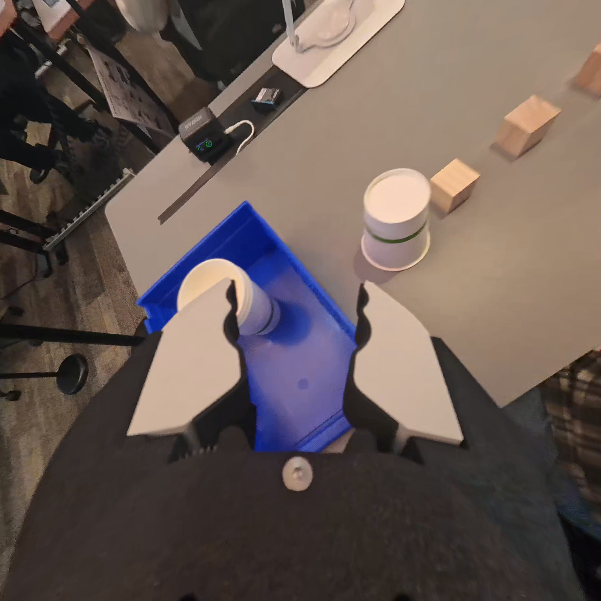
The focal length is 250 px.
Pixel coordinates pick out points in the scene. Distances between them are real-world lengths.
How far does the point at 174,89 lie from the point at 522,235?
2.477 m

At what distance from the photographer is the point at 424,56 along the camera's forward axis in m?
0.412

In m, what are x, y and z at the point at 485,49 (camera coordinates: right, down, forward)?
(0.278, -0.378, 0.380)

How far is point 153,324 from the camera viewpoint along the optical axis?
0.345 m

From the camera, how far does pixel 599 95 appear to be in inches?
12.46

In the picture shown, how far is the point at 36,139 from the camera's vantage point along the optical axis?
7.923 ft

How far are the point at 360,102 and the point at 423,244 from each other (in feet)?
0.975

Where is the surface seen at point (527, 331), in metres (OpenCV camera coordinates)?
(0.258, 0.035, 0.287)

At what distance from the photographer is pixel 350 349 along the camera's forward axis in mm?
344

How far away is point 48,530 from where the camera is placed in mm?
44

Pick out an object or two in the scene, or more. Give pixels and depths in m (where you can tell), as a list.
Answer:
- grey table (479, 297): 0.310 m
- blue bin (312, 276)
- green band (397, 240)

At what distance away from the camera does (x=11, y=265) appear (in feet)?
6.929

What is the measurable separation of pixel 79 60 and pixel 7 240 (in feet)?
6.917

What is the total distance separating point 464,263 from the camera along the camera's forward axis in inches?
12.75

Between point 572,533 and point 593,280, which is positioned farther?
point 572,533

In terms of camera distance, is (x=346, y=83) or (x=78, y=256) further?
(x=78, y=256)

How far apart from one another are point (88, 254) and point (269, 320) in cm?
209.8

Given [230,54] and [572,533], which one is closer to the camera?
[572,533]
